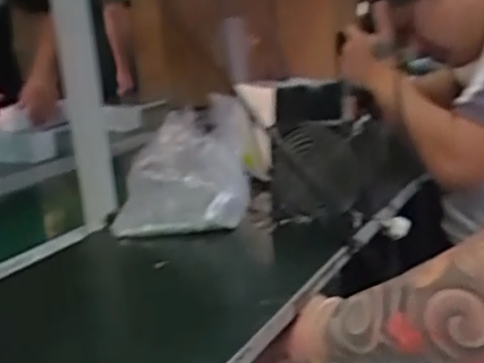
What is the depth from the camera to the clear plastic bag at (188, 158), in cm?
87.9
